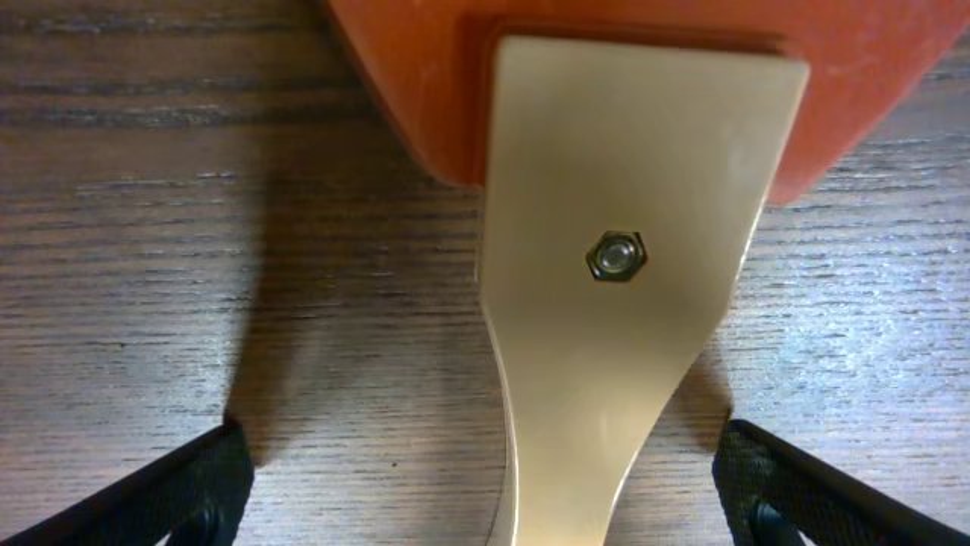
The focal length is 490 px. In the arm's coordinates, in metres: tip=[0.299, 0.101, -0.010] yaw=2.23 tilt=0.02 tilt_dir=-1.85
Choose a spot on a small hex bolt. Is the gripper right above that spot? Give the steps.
Small hex bolt: pixel (617, 255)
Spot straight below the gripper: (481, 439)
Error right in the picture ≈ 0.017 m
Error up in the picture ≈ 0.048 m
Picture right, in the arm's axes = (cos(yaw), sin(yaw)) = (cos(2.23), sin(2.23)) = (-0.612, 0.790)
Picture up, in the arm's axes = (-sin(yaw), cos(yaw)) = (-0.790, -0.612)
Move = error right × picture right + error up × picture up = 0.017 × (-0.612, 0.790) + 0.048 × (-0.790, -0.612) = (-0.048, -0.016) m
Target = tip + move = (0.299, 0.101) + (-0.048, -0.016) = (0.251, 0.085) m
Length of the move = √((-0.048)² + (-0.016)²) = 0.051 m
Lined up (within 0.02 m)? 0.051 ≥ 0.02, so no
